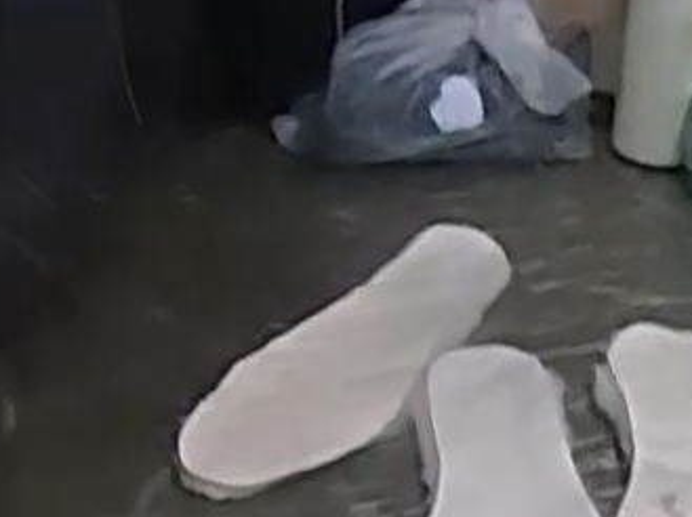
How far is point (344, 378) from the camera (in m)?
0.772
